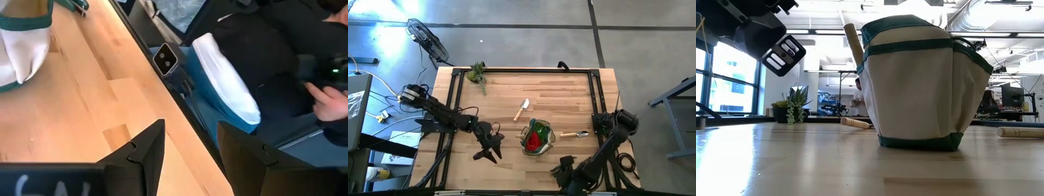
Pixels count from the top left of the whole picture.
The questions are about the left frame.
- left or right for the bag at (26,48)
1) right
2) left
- 2
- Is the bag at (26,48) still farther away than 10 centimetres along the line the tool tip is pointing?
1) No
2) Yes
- 1
